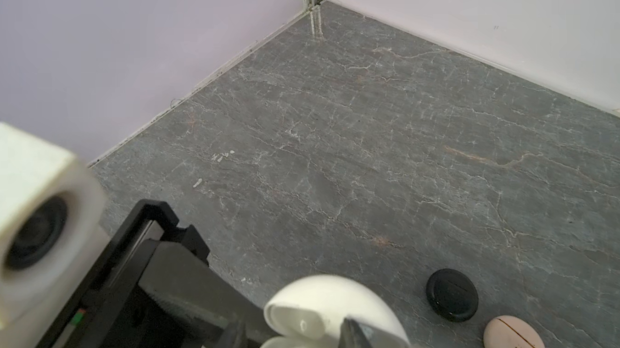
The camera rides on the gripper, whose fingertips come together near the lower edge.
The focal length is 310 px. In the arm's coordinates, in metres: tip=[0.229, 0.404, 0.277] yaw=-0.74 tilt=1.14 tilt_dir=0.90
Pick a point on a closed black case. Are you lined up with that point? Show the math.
Closed black case: at (452, 295)
Where the gripper would land if lowered straight down: (292, 344)
Offset right in the picture: about 0.136 m
Offset up in the picture: about 0.077 m
Picture right, in the arm's axes = (cos(yaw), sin(yaw)) = (cos(-0.74), sin(-0.74)) = (0.738, -0.674)
Picture up, in the arm's axes = (-sin(yaw), cos(yaw)) = (0.674, 0.738)
Move = offset right * picture right + offset up * picture up = 0.136 * (0.738, -0.674) + 0.077 * (0.674, 0.738) = (0.152, -0.035) m
New position = tip + move = (0.229, 0.404) + (0.152, -0.035) = (0.381, 0.369) m
Length of the move = sqrt(0.152^2 + (-0.035)^2) = 0.156 m
Lined up (within 0.02 m)? 0.156 >= 0.02, so no
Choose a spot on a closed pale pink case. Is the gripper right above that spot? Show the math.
Closed pale pink case: at (514, 346)
Where the gripper would land if lowered straight down: (292, 344)
Offset right in the picture: about 0.176 m
Offset up in the picture: about 0.030 m
Picture right, in the arm's axes = (cos(yaw), sin(yaw)) = (cos(-0.74), sin(-0.74)) = (0.738, -0.674)
Picture up, in the arm's axes = (-sin(yaw), cos(yaw)) = (0.674, 0.738)
Move = offset right * picture right + offset up * picture up = 0.176 * (0.738, -0.674) + 0.030 * (0.674, 0.738) = (0.150, -0.096) m
New position = tip + move = (0.229, 0.404) + (0.150, -0.096) = (0.379, 0.308) m
Length of the move = sqrt(0.150^2 + (-0.096)^2) = 0.178 m
Lined up (within 0.02 m)? 0.178 >= 0.02, so no
